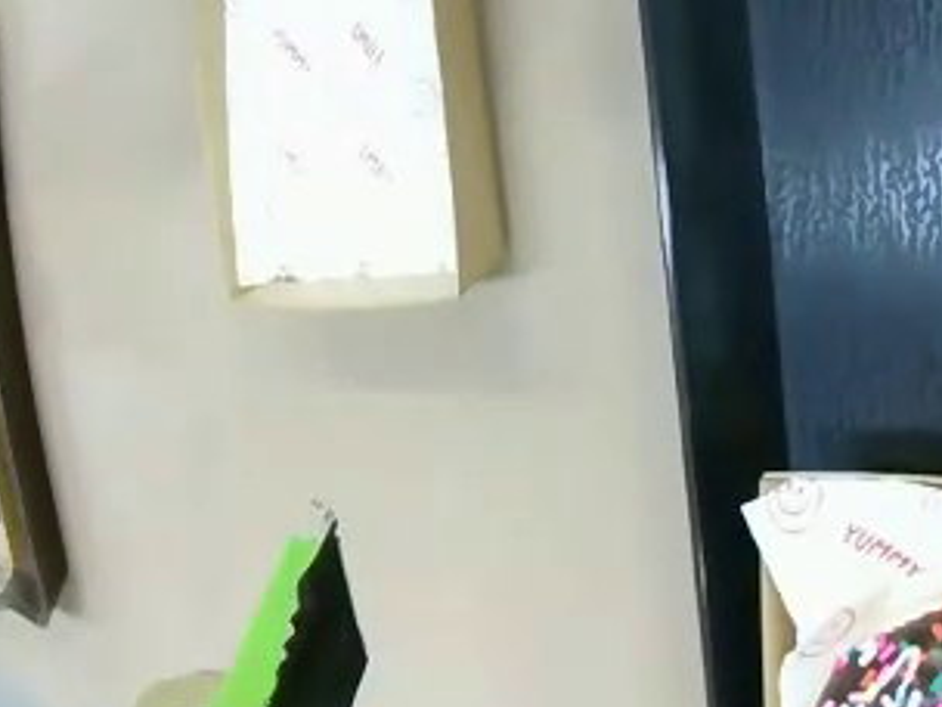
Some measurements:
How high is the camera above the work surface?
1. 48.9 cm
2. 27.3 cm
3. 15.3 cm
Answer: 2
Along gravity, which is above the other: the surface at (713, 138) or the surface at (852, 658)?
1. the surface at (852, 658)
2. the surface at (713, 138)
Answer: 1
